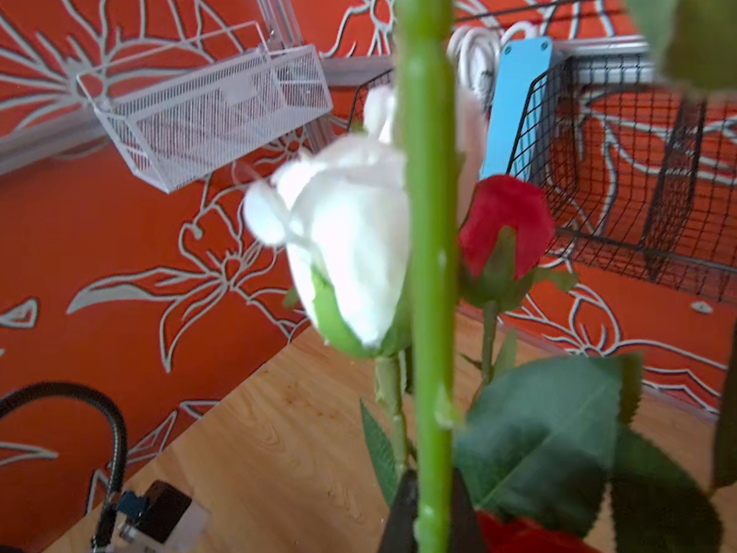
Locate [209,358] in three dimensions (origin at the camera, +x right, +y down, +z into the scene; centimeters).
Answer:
(-26.8, 13.2, 76.7)

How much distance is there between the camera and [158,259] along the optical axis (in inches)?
26.47

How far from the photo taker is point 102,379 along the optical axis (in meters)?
0.672

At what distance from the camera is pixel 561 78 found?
333 millimetres

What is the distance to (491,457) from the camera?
115 mm

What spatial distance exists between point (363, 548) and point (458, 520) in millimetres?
468

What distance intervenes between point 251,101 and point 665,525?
0.558 metres

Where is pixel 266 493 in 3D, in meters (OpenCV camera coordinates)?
(-0.128, 0.265, 0.571)

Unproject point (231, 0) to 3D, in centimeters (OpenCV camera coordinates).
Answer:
(-19.9, -38.7, 62.6)

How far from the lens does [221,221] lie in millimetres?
712

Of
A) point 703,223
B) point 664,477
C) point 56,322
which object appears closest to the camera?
point 664,477

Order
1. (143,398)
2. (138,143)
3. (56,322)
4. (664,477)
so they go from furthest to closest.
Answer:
(143,398) → (56,322) → (138,143) → (664,477)

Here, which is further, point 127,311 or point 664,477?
point 127,311

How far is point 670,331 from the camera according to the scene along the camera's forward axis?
0.440 metres

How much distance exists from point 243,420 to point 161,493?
35.3 centimetres

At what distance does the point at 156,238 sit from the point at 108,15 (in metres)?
0.277

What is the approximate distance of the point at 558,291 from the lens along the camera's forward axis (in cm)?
54.3

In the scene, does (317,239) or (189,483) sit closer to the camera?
(317,239)

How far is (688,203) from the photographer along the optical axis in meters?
0.339

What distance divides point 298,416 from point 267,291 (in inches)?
9.63

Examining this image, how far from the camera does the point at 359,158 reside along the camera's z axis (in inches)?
4.12

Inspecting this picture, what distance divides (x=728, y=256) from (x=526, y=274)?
33.0 centimetres

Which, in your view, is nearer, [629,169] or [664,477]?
[664,477]
